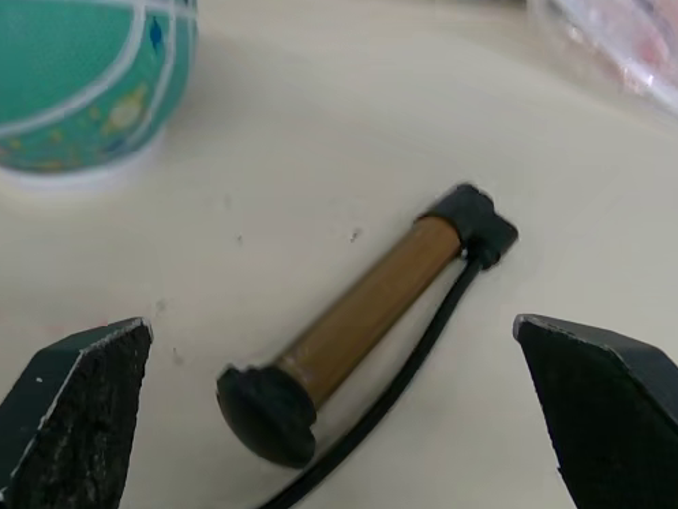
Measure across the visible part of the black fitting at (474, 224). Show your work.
Physical size ~ 4.1 cm
Edge pixels: (445, 197), (505, 252)
Size in the image = sqrt((505 - 445)**2 + (252 - 197)**2) = 81 px
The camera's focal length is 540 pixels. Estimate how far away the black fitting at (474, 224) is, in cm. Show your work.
Depth = focal length * physical size / size in the image = 540 * 4.1 / 81 = 27.3 cm
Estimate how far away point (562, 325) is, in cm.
9.1
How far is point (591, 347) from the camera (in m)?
0.078
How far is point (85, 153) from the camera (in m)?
0.295
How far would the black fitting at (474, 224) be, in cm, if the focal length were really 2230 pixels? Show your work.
Depth = focal length * physical size / size in the image = 2230 * 4.1 / 81 = 112.9 cm
